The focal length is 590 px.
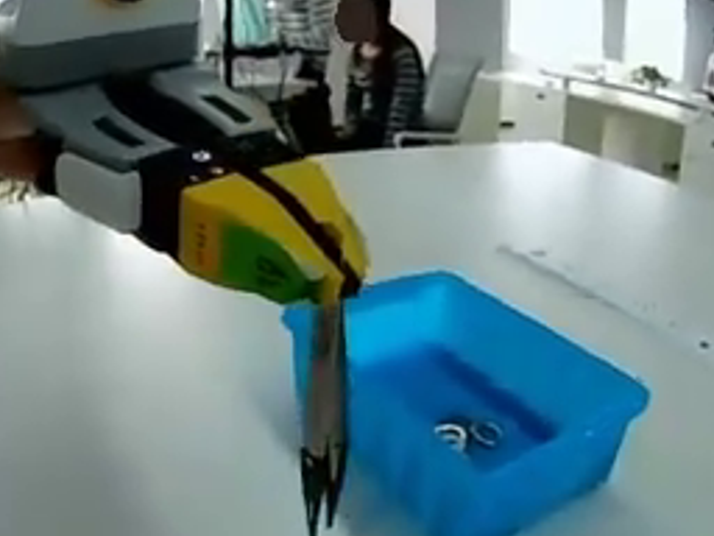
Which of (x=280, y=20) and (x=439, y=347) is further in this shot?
(x=280, y=20)

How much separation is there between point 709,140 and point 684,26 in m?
4.36

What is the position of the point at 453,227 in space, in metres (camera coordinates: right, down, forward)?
(0.104, -0.045, 0.631)

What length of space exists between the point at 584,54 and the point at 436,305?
5.69m

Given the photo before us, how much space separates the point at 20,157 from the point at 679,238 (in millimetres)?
710

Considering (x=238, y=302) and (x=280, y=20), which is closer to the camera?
(x=238, y=302)

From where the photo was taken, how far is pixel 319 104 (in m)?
2.59

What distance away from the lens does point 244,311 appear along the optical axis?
43.2 cm

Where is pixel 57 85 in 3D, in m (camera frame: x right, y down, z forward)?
(-0.104, -0.069, 0.186)

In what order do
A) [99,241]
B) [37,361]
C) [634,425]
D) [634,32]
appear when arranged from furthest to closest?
[634,32] → [99,241] → [37,361] → [634,425]

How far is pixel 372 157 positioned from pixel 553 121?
2495 millimetres

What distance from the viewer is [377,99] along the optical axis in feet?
7.67

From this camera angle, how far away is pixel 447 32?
163.38 inches

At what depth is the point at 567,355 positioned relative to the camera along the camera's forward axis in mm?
299

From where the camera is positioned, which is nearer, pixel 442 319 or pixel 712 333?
pixel 442 319

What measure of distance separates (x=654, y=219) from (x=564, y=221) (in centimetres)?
16.6

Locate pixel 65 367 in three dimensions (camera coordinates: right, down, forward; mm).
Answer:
(-190, 61, 348)

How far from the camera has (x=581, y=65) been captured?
5.04 m

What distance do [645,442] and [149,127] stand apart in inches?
11.86

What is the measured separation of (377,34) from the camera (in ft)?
7.35

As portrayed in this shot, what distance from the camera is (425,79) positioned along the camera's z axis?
2348mm

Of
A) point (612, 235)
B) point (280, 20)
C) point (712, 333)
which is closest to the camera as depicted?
point (712, 333)

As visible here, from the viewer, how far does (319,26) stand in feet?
7.94
